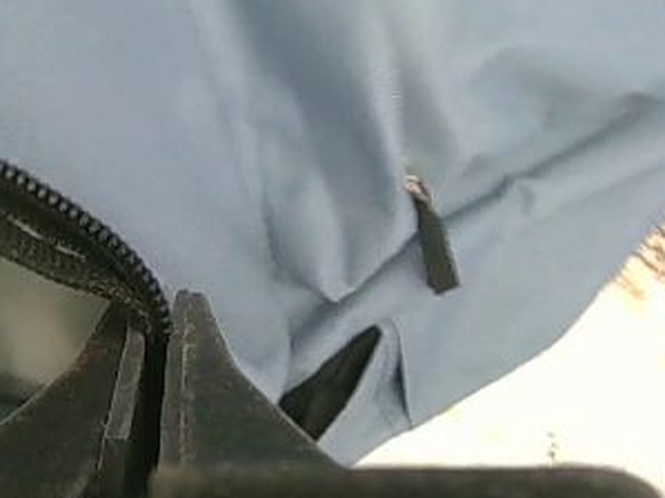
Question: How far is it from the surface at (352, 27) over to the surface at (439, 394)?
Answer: About 152 millimeters.

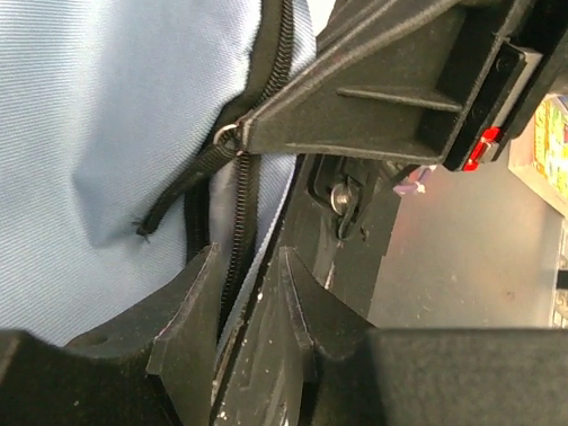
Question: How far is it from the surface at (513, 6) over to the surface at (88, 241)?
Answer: About 166 millimeters.

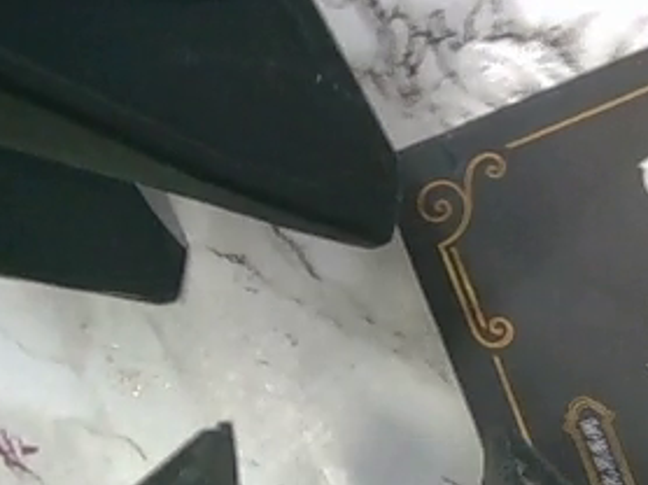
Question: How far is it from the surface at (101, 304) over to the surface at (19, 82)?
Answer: About 121 millimeters.

